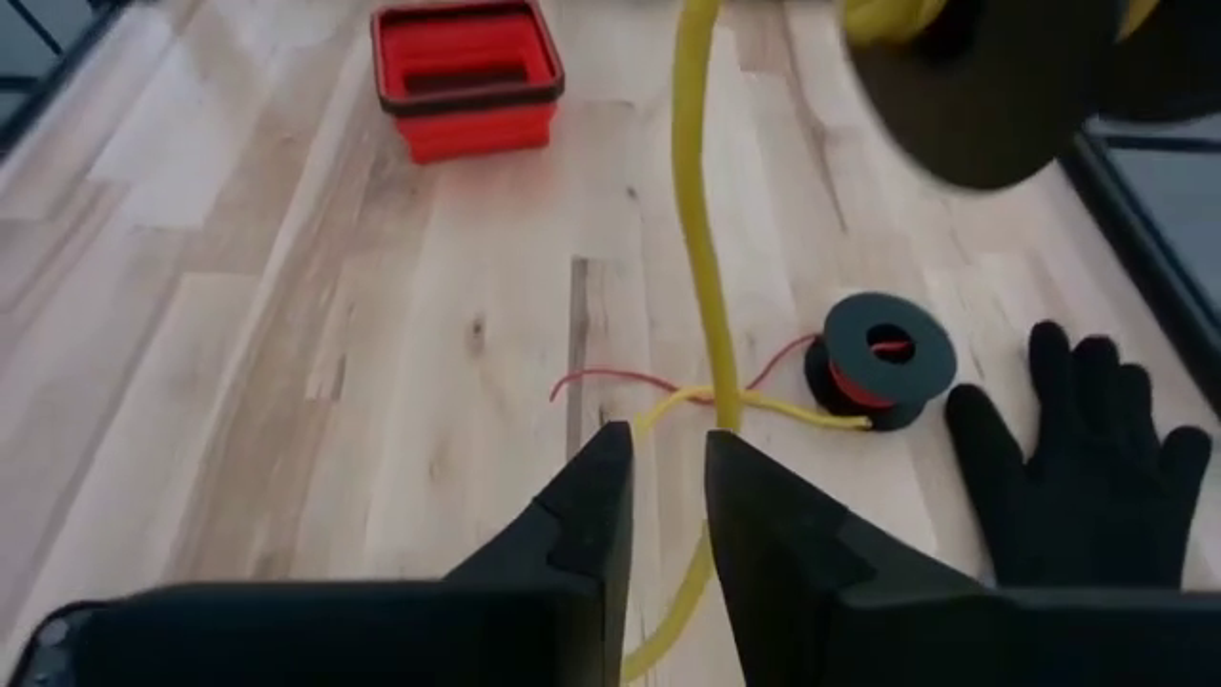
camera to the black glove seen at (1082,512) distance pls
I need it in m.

0.288 meters, roughly.

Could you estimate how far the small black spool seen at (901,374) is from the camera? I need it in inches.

11.9 inches from the camera.

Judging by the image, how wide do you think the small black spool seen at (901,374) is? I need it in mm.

About 60 millimeters.

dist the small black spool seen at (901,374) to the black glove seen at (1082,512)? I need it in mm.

About 103 millimeters, straight-line.

